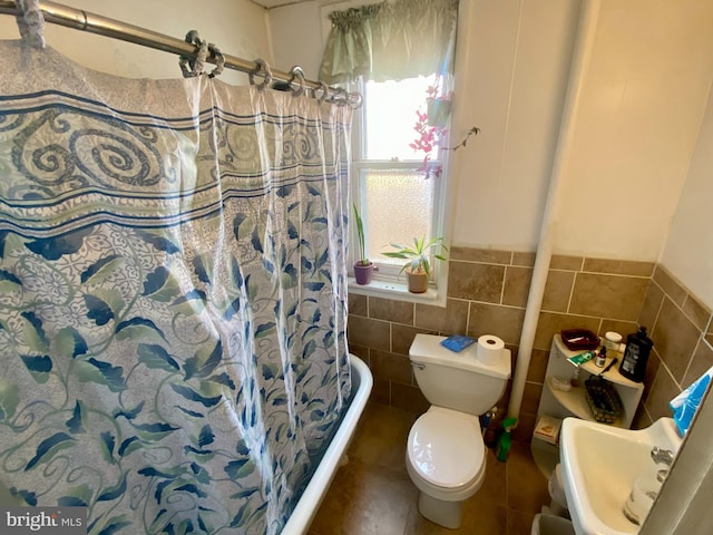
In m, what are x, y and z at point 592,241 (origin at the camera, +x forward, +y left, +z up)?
(1.31, -0.99, 0.11)

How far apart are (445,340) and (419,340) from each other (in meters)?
0.13

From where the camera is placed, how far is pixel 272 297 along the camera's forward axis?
0.97 metres

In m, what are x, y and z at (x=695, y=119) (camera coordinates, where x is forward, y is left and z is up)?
(1.08, -1.17, 0.51)

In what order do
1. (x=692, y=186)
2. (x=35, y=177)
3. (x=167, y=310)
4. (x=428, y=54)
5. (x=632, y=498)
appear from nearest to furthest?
(x=35, y=177) < (x=167, y=310) < (x=632, y=498) < (x=692, y=186) < (x=428, y=54)

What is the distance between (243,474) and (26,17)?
1.00m

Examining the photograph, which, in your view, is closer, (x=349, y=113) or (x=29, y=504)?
(x=29, y=504)

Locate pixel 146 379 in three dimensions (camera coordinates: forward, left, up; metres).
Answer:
(0.68, 0.46, -0.24)

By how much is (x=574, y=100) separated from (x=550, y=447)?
167 centimetres

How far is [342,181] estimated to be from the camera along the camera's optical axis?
1302mm

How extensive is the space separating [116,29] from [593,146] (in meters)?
1.48

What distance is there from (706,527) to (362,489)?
1547mm

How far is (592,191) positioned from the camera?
1.25 meters

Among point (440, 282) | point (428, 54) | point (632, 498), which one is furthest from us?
point (440, 282)

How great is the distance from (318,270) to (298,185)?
333 mm

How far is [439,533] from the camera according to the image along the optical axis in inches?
54.1

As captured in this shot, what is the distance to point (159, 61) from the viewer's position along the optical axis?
1077 millimetres

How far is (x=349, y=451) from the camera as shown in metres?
1.77

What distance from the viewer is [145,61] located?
1.04 meters

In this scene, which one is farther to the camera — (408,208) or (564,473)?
(408,208)

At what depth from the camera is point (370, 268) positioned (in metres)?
1.77

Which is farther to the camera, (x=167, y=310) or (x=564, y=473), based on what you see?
(x=564, y=473)

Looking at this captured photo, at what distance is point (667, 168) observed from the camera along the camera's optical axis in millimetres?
1146
